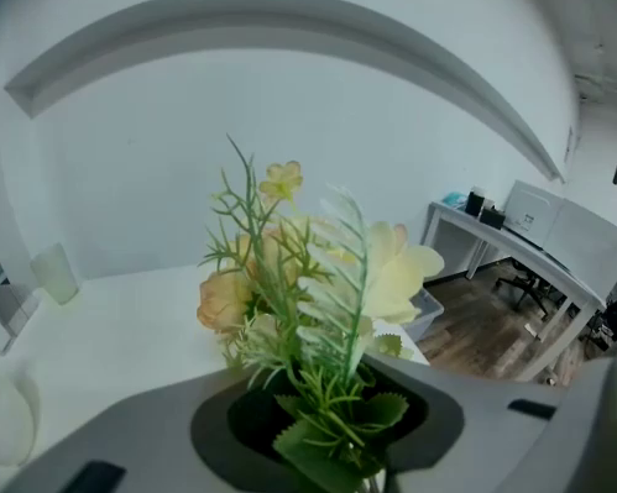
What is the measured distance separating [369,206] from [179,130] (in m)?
0.852

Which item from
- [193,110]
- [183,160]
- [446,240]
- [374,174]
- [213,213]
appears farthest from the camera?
[446,240]

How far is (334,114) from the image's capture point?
0.644 meters

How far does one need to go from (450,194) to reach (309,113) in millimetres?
968

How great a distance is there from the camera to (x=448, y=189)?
3.163ft

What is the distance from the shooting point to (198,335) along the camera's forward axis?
0.673ft

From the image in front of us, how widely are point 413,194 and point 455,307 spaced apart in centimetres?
103.9

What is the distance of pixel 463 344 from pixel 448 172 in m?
1.135

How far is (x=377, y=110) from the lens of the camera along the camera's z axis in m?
0.666

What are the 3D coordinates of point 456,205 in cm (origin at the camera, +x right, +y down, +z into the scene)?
(85.3, -25.3, 88.9)

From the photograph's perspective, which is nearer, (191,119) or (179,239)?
(191,119)

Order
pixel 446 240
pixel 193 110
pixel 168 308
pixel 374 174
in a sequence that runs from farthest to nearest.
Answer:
1. pixel 446 240
2. pixel 374 174
3. pixel 193 110
4. pixel 168 308

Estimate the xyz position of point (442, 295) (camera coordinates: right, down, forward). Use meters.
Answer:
(1.130, 0.410, 1.319)

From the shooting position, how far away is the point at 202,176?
0.636 m

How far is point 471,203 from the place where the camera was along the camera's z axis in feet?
2.583

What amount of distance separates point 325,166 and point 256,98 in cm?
36.5

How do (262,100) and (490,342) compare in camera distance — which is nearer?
(262,100)

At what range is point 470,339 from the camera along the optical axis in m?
0.941

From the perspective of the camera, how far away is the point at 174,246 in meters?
0.724

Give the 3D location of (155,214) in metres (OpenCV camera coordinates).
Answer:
(-0.615, -0.137, 0.642)

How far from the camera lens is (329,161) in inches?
28.91

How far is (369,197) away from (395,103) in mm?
448

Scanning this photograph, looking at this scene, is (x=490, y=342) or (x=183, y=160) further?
(x=490, y=342)
